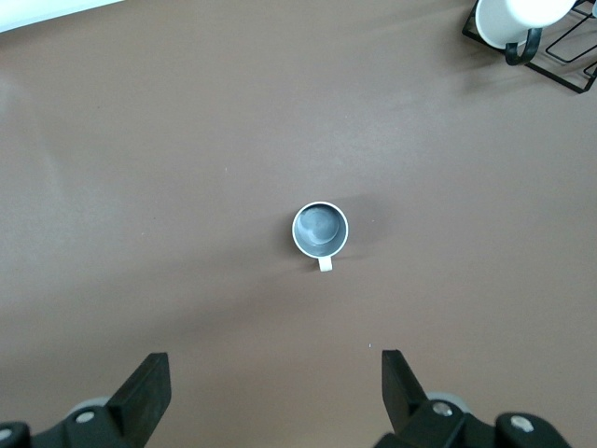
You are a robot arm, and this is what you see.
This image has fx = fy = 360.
Say how far the surface at <520, 380> is from the surface at <230, 347>.
A. 52 centimeters B. 113 centimeters C. 36 centimeters D. 77 centimeters
A. 52 centimeters
How far is the surface at <472, 341> from me, looking through this camera?
A. 64 centimeters B. 39 centimeters C. 24 centimeters
A. 64 centimeters
how far away is the surface at <159, 248> from the camera in this shot
A. 41 centimeters B. 63 centimeters
B. 63 centimeters
Give the depth of the surface at <526, 280> relative to the camera.
A. 62 centimeters B. 21 centimeters C. 36 centimeters D. 108 centimeters
A. 62 centimeters
